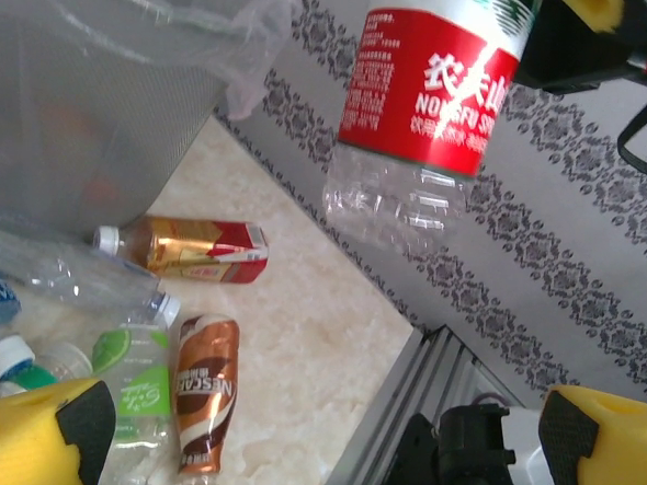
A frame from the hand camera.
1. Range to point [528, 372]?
about 708 millimeters
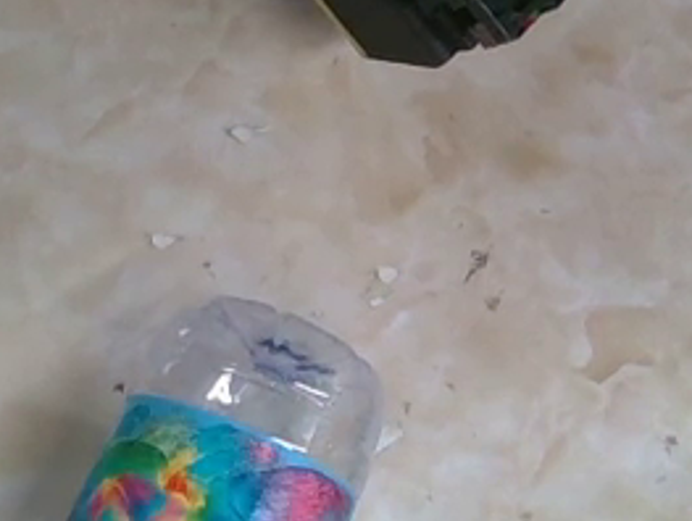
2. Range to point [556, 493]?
about 374 millimeters
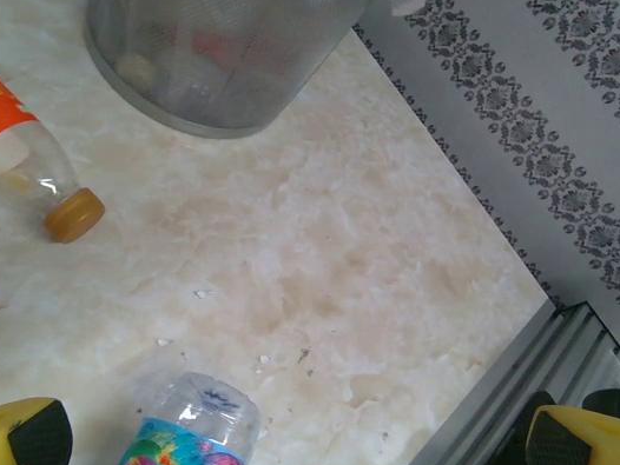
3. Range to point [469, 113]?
about 706 millimeters
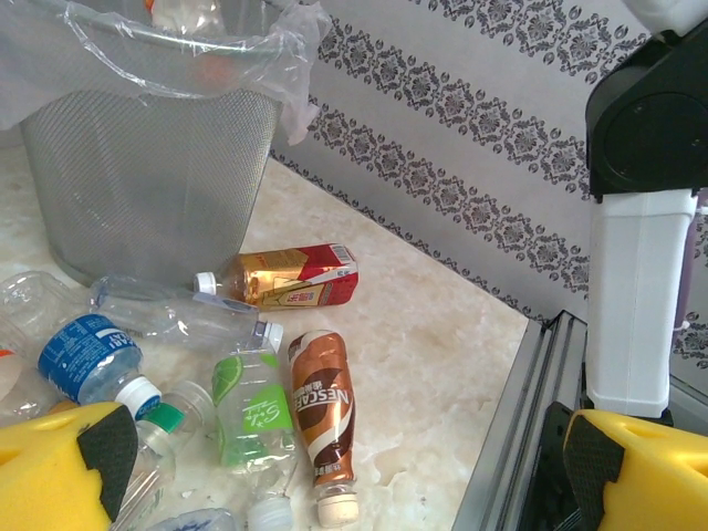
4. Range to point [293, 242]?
about 618 millimeters
